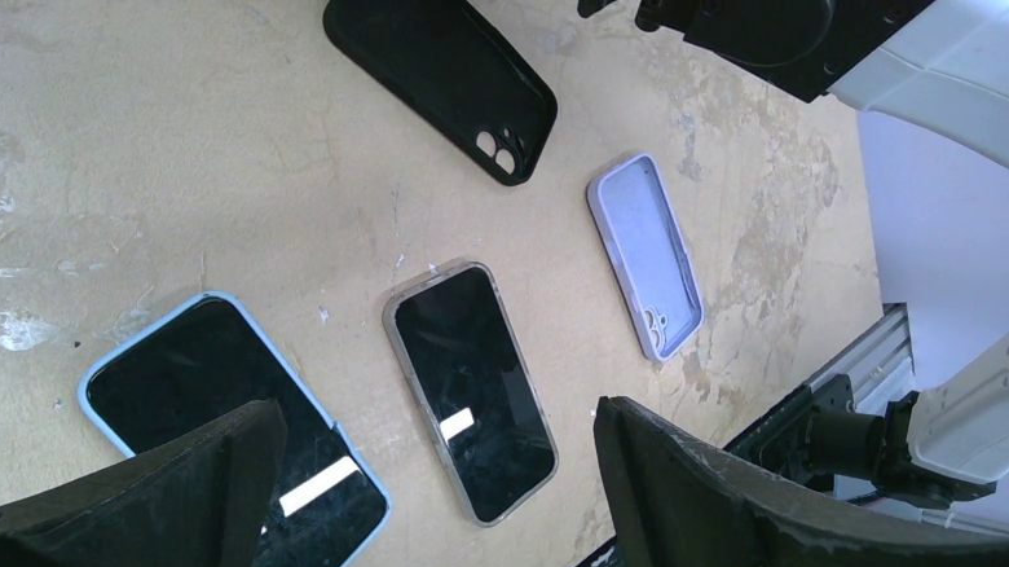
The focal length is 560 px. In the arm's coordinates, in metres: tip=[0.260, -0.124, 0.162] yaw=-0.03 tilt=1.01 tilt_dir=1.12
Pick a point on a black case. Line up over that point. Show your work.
Black case: at (428, 48)
Going straight down, the gripper lands at: (290, 380)
Offset right in the picture ≈ 0.075 m
Offset up in the picture ≈ 0.188 m
Picture right, in the arm's axes = (cos(yaw), sin(yaw)) = (cos(-0.03), sin(-0.03)) = (1.000, -0.030)
Picture up, in the arm's axes = (-sin(yaw), cos(yaw)) = (0.030, 1.000)
Move = offset right × picture right + offset up × picture up = 0.075 × (1.000, -0.030) + 0.188 × (0.030, 1.000) = (0.081, 0.186) m
Target = tip + move = (0.260, -0.124) + (0.081, 0.186) = (0.341, 0.062) m
Length of the move = √(0.081² + 0.186²) = 0.203 m
Lined up before the move (within 0.02 m)? 0.203 ≥ 0.02, so no
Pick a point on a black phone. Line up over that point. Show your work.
Black phone: at (448, 329)
Going straight down, the gripper lands at: (290, 380)
Offset right in the picture ≈ 0.090 m
Offset up in the picture ≈ 0.027 m
Picture right, in the arm's axes = (cos(yaw), sin(yaw)) = (cos(-0.03), sin(-0.03)) = (1.000, -0.030)
Picture up, in the arm's axes = (-sin(yaw), cos(yaw)) = (0.030, 1.000)
Move = offset right × picture right + offset up × picture up = 0.090 × (1.000, -0.030) + 0.027 × (0.030, 1.000) = (0.091, 0.024) m
Target = tip + move = (0.260, -0.124) + (0.091, 0.024) = (0.351, -0.100) m
Length of the move = √(0.091² + 0.024²) = 0.094 m
Lined up before the move (within 0.02 m)? 0.094 ≥ 0.02, so no
